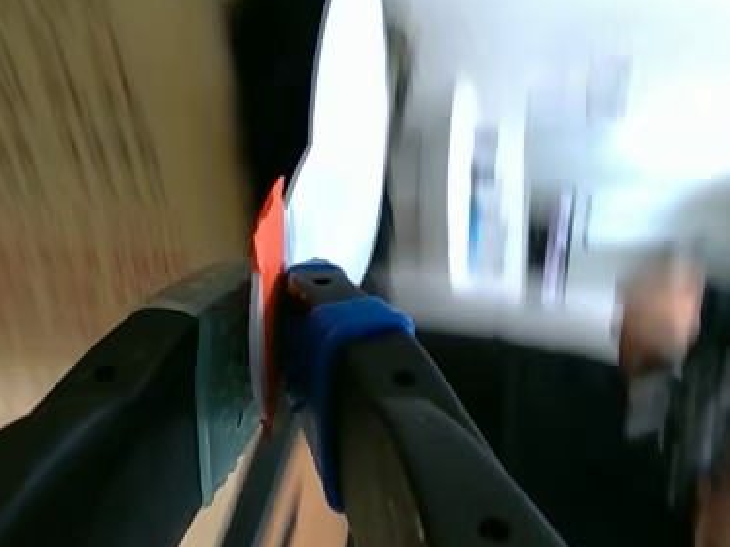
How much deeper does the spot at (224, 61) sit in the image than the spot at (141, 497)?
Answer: ~0.03 metres.
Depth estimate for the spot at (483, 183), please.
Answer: ~2.43 metres.
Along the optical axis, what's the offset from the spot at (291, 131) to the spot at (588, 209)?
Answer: ~2.33 metres.
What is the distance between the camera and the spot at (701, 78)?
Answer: ~2.28 metres.
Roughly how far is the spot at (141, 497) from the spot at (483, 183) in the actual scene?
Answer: ~2.40 metres.
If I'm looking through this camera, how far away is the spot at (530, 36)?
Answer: ~2.38 metres.
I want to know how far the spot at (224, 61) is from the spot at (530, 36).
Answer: ~2.43 metres.
